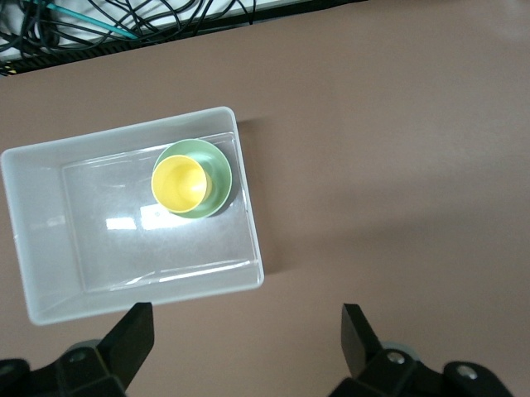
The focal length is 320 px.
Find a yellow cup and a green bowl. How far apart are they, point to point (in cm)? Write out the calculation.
Yellow cup: at (180, 184), depth ≈ 44.3 cm
Green bowl: at (201, 150), depth ≈ 47.0 cm
Difference across the image ≈ 5.5 cm
Depth difference = 47.0 − 44.3 = 2.7 cm
Distance = √(difference across the image² + depth difference²) = √(5.5² + 2.7²) = 6.1 cm
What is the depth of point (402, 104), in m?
0.50
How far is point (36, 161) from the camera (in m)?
0.46
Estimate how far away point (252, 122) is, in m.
0.51
